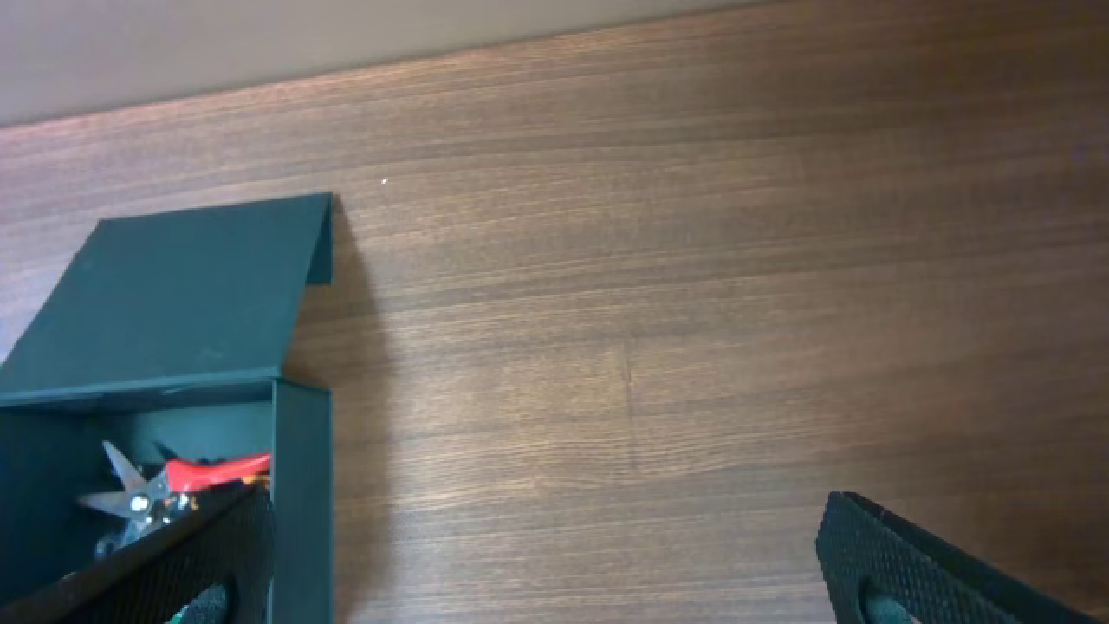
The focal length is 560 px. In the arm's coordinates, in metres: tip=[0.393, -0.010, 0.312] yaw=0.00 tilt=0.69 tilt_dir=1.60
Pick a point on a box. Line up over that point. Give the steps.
Box: pixel (141, 370)
Going straight down, the gripper lands at: (560, 475)
Gap right in the picture ≈ -0.273 m
Gap up in the picture ≈ 0.065 m
Picture right, in the arm's axes = (cos(yaw), sin(yaw)) = (cos(0.00), sin(0.00)) = (1.000, 0.000)
Picture up, in the arm's axes = (-sin(yaw), cos(yaw)) = (0.000, 1.000)
Move = gap right × picture right + gap up × picture up = -0.273 × (1.000, 0.000) + 0.065 × (0.000, 1.000) = (-0.273, 0.065) m
Target = tip + move = (0.393, -0.010) + (-0.273, 0.065) = (0.120, 0.055) m
Distance to move = √((-0.273)² + 0.065²) = 0.281 m
Lined up before moving (within 0.02 m)? 0.281 ≥ 0.02, so no
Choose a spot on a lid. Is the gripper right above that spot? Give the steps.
Lid: pixel (167, 312)
Going straight down, the gripper lands at: (560, 475)
Gap right in the picture ≈ -0.277 m
Gap up in the picture ≈ 0.109 m
Picture right, in the arm's axes = (cos(yaw), sin(yaw)) = (cos(0.00), sin(0.00)) = (1.000, 0.000)
Picture up, in the arm's axes = (-sin(yaw), cos(yaw)) = (0.000, 1.000)
Move = gap right × picture right + gap up × picture up = -0.277 × (1.000, 0.000) + 0.109 × (0.000, 1.000) = (-0.277, 0.109) m
Target = tip + move = (0.393, -0.010) + (-0.277, 0.109) = (0.116, 0.099) m
Distance to move = √((-0.277)² + 0.109²) = 0.298 m
Lined up (within 0.02 m)? 0.298 ≥ 0.02, so no
